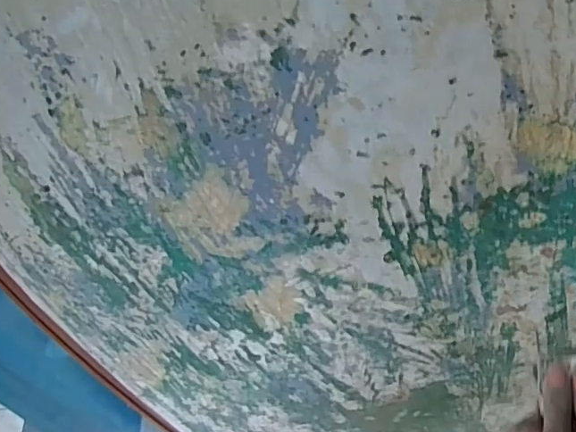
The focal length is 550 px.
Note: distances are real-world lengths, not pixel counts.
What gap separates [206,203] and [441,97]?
0.403 feet

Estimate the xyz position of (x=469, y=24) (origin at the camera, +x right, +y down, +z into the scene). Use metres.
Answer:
(0.063, -0.075, 0.194)

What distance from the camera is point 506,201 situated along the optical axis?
25.2 centimetres

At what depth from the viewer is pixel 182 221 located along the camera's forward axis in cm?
28.1

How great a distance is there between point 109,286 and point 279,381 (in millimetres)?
144

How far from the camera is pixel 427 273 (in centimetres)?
29.3

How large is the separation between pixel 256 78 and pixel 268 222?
0.080 m

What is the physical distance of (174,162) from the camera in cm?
25.6

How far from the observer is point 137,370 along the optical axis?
1.276ft

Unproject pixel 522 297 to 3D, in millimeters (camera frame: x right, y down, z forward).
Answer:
(137, 48, 300)

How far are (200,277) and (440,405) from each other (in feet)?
0.717

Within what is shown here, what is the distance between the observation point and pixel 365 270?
295 mm

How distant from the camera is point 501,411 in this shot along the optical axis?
40.0 cm

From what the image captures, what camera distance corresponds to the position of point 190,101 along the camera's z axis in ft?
0.762

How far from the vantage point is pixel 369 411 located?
408 mm

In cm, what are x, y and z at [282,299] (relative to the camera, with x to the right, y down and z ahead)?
(-0.4, 4.8, 31.9)
